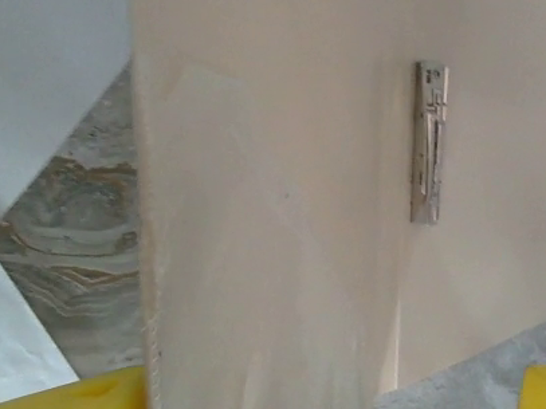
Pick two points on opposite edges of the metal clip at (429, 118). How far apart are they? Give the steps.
Physical size ≈ 10.0 cm
Edge pixels: (426, 223), (432, 62)
Apparent size = √((432 - 426)² + (223 - 62)²) = 161 px
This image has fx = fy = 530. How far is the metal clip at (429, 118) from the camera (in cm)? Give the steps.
Distance = focal length · physical size / apparent size = 530 · 10.0 / 161 = 32.9 cm
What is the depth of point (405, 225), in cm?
32.1
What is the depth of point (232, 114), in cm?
22.9
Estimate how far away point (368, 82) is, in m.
0.289
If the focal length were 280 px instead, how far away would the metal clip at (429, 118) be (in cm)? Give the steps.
Distance = focal length · physical size / apparent size = 280 · 10.0 / 161 = 17.4 cm
